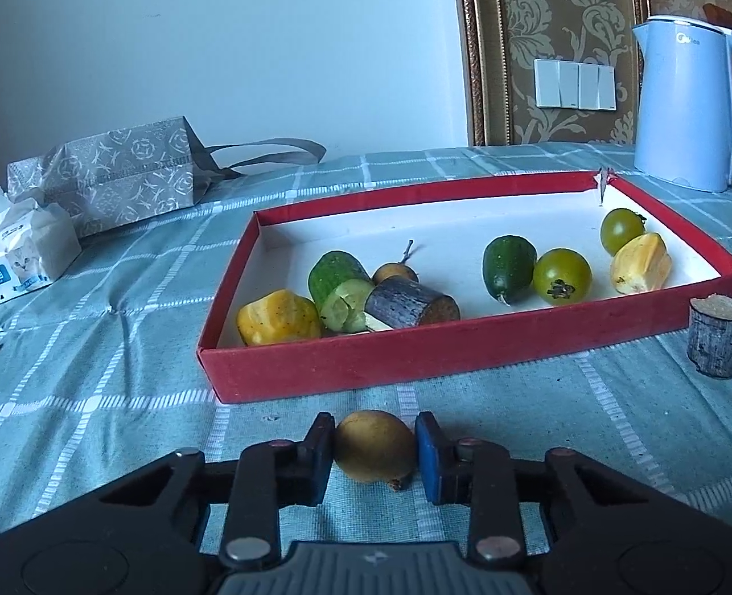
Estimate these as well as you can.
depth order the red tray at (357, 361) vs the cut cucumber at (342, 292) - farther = cut cucumber
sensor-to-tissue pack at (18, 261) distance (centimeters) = 35
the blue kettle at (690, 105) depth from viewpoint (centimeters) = 38
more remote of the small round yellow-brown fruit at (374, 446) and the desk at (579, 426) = desk
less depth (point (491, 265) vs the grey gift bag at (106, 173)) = point (491, 265)
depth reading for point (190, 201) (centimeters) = 47
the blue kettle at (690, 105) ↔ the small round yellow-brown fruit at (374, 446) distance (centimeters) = 57
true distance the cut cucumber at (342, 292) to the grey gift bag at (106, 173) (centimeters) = 43
